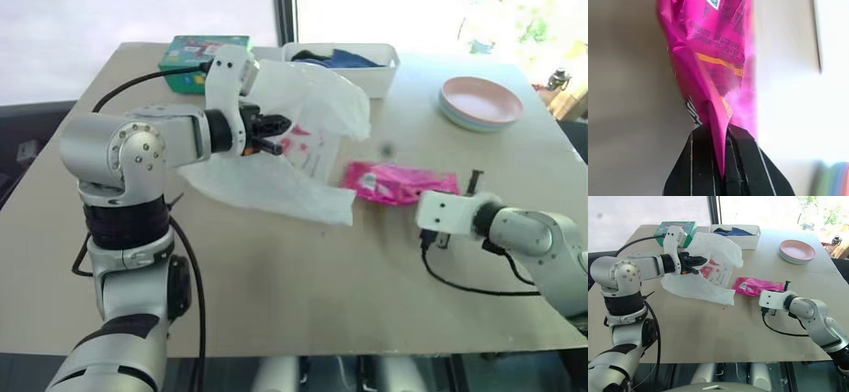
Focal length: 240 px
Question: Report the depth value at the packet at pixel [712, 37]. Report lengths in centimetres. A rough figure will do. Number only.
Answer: 12

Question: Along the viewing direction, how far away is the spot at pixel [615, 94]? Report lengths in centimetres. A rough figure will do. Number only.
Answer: 11

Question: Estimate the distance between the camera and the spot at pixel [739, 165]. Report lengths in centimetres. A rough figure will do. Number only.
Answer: 7

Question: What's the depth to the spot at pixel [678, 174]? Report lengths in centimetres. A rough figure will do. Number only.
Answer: 6

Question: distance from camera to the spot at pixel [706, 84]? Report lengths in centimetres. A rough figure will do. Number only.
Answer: 8

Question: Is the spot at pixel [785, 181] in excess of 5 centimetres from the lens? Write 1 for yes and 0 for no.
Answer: 1

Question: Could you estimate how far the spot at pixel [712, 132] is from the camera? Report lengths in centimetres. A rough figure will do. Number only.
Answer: 7

